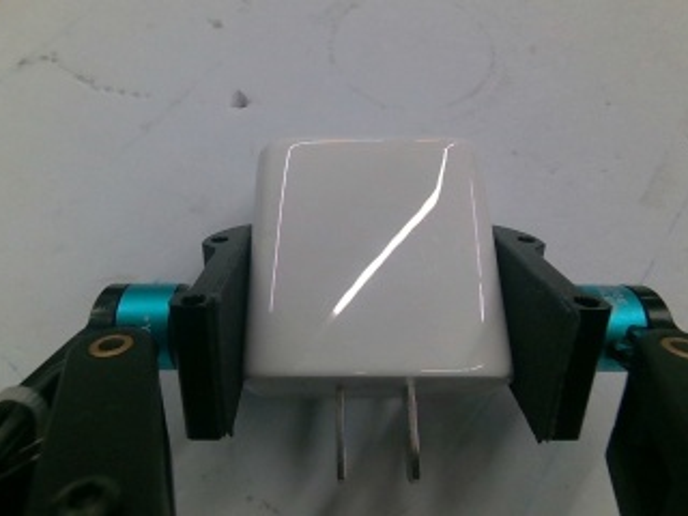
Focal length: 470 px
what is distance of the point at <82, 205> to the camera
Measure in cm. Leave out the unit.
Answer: 11.9
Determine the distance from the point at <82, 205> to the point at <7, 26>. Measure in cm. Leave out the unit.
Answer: 7.6
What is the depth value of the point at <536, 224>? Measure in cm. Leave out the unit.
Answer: 12.0
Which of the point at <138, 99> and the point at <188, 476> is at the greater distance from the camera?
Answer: point at <138, 99>
